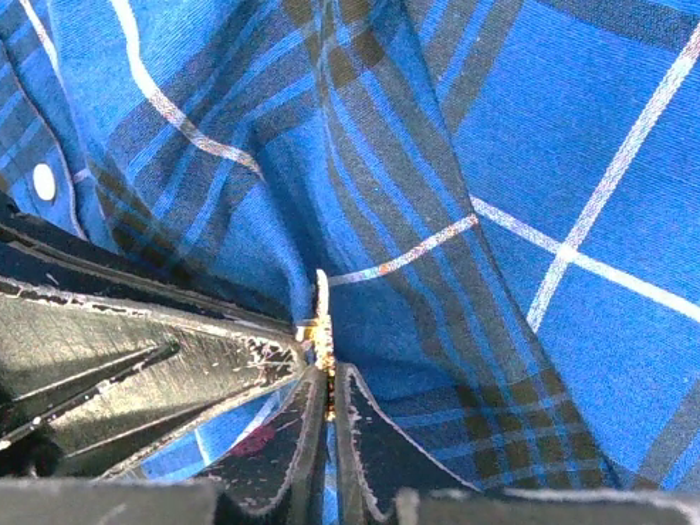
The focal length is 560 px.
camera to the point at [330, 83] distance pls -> 134 mm
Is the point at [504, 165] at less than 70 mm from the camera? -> no
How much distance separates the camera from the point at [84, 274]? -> 129 mm
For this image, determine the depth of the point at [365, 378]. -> 156 mm
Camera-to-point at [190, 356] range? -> 140 mm
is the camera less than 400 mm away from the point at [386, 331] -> yes
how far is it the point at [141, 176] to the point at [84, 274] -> 32 mm
